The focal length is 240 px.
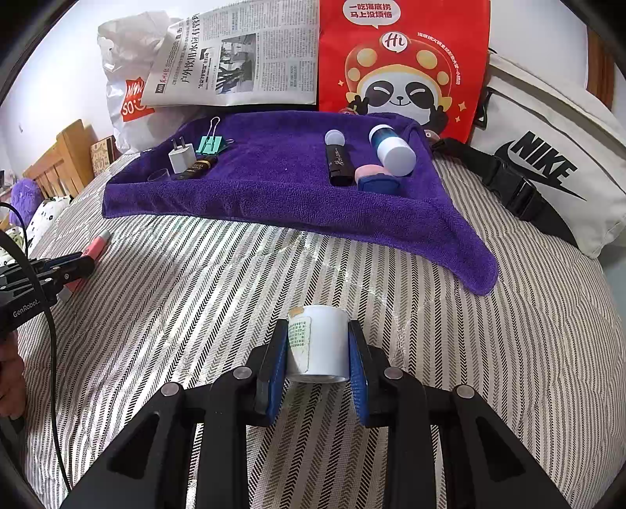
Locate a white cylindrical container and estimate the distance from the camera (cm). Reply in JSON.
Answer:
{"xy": [319, 345], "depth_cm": 9.6}

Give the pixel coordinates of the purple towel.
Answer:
[274,175]

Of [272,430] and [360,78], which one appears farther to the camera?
[360,78]

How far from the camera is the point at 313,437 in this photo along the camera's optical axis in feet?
0.298

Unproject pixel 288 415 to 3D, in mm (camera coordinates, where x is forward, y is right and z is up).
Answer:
(98, -14, -70)

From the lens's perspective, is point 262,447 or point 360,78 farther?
point 360,78

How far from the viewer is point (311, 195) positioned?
0.150 meters

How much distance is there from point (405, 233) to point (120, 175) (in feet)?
0.984

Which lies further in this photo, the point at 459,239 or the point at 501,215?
the point at 501,215

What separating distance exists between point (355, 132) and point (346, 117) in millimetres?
26

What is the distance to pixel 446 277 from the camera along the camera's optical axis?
149 millimetres

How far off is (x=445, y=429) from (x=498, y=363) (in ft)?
0.267

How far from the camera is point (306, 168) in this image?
0.233 metres

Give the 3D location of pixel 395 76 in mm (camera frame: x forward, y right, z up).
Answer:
(229, 101, 247)

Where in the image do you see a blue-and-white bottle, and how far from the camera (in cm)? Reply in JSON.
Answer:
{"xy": [391, 146], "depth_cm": 20.6}

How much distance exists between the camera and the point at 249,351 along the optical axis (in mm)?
119

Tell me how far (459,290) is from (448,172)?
0.190 meters

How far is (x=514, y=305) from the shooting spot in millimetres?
131

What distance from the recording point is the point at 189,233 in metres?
0.179

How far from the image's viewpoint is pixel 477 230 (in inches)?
7.21
